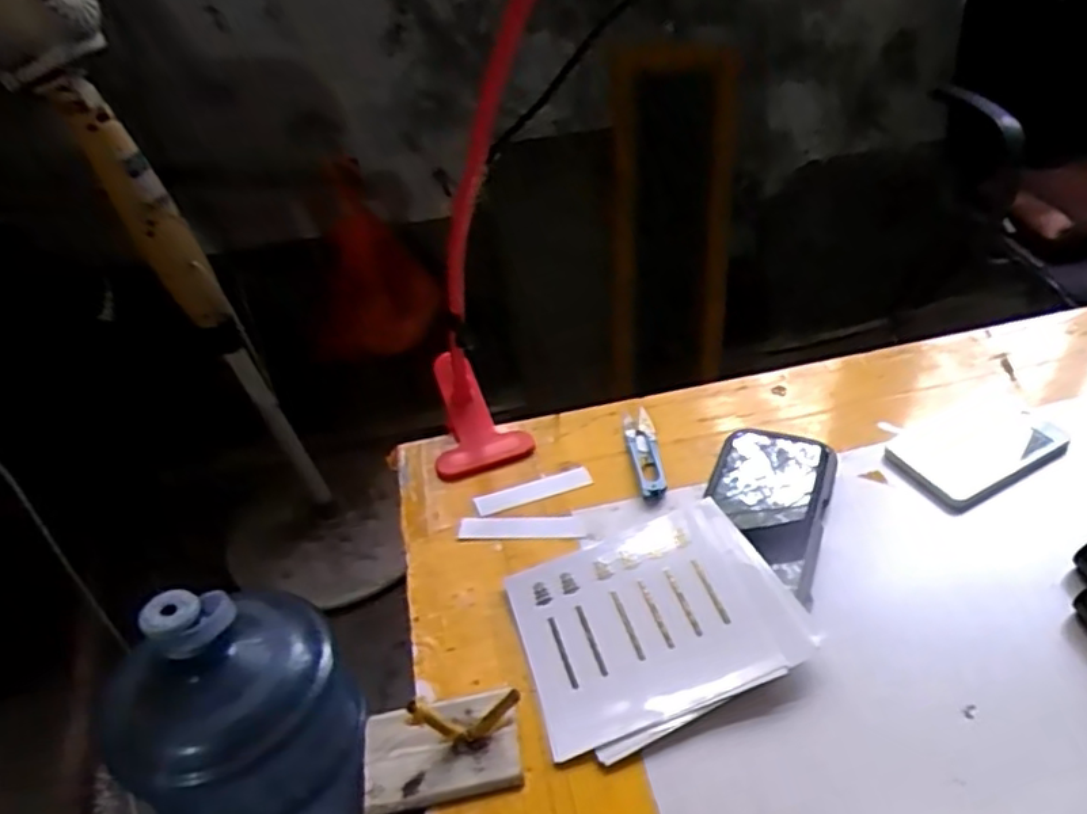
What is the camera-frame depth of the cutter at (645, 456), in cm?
58.3
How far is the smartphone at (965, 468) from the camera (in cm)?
58.1
